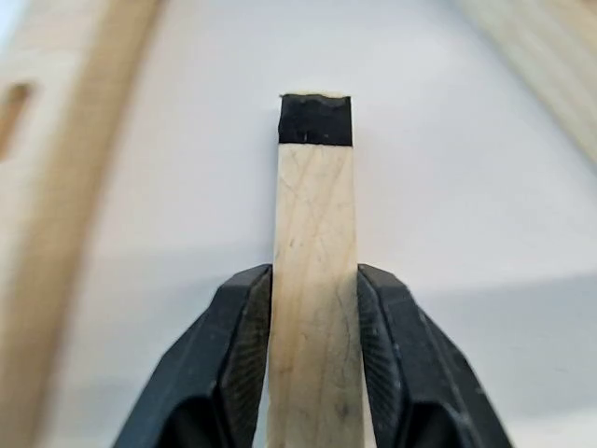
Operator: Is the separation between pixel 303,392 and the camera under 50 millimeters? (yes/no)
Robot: no
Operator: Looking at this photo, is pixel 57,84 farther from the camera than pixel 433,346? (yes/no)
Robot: yes
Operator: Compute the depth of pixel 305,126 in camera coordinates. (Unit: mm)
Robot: approximately 103 millimeters
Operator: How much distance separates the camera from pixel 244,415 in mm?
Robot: approximately 65 millimeters
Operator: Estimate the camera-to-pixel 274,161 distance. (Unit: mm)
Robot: approximately 115 millimeters
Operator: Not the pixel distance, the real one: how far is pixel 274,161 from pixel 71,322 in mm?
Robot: approximately 91 millimeters
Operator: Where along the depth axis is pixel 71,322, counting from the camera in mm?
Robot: approximately 94 millimeters
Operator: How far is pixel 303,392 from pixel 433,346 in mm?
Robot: approximately 40 millimeters
